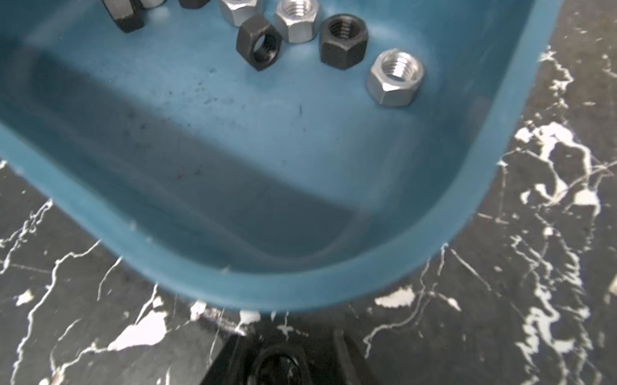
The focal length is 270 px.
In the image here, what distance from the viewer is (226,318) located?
10.2 cm

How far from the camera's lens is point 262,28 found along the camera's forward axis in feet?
0.440

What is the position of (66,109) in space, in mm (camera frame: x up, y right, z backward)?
(42, -131, -136)

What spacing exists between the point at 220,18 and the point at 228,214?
0.400 ft

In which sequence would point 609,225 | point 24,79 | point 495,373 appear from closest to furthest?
point 495,373 → point 609,225 → point 24,79

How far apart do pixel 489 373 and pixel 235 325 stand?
9.2cm

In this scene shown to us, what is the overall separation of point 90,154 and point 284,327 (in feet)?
0.394

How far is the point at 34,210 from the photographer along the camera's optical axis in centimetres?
11.8

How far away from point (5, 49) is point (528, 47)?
0.789ft

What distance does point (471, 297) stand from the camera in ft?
0.350

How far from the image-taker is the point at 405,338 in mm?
101

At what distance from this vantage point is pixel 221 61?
0.150 meters

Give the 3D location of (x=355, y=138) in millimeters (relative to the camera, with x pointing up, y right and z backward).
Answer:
(24, 22, -130)

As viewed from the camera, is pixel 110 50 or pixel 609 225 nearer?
pixel 609 225

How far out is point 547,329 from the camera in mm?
103

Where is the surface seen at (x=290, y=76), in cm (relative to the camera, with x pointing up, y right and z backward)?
(5.8, -1.1, -14.5)

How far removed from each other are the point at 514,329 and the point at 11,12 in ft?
0.938

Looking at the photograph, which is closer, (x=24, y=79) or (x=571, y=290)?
(x=571, y=290)

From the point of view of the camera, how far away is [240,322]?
10.2cm

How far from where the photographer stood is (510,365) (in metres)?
0.099

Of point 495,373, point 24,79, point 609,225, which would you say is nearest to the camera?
point 495,373

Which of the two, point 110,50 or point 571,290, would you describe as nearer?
point 571,290

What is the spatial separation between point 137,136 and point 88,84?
0.164ft
